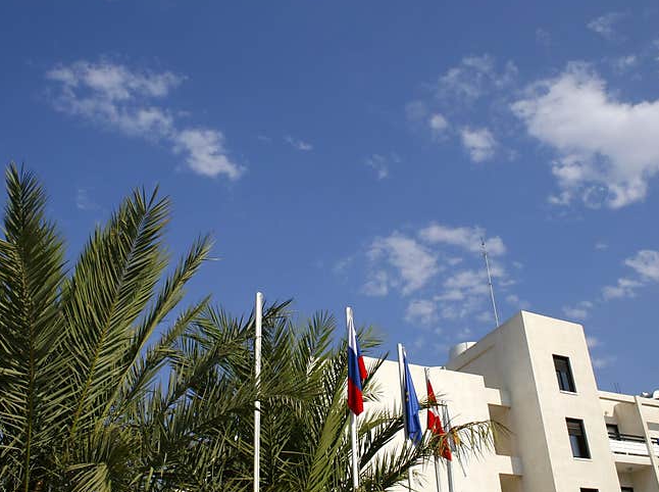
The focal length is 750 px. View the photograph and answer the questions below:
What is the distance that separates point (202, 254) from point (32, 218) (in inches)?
74.4

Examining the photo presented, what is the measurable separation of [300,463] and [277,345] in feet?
5.17

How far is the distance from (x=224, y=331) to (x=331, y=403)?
5.93 ft

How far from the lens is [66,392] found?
711 cm

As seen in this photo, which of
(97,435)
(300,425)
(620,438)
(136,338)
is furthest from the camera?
(620,438)

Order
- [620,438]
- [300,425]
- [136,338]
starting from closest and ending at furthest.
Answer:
[136,338] < [300,425] < [620,438]

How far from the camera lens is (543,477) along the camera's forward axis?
21921 millimetres

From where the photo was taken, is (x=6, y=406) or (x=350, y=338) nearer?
(x=6, y=406)

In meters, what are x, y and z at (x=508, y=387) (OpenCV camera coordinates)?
(5.76, 4.56, 24.07)

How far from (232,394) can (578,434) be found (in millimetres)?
18202

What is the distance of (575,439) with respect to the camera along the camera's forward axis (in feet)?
75.6

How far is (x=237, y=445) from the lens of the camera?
8.80 m

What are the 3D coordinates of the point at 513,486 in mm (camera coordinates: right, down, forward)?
(5651, 7382, 22839)

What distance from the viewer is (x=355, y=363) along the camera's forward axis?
33.5 feet

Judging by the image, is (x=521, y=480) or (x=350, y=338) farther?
(x=521, y=480)

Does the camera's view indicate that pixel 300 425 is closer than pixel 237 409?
No

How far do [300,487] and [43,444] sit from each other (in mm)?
3374

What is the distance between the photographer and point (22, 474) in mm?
6794

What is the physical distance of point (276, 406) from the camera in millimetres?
9063

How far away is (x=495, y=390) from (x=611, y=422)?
7.45 metres

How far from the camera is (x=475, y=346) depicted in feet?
86.1

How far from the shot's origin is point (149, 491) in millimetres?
7808

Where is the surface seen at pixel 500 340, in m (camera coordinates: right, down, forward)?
(5.69, 3.16, 24.99)
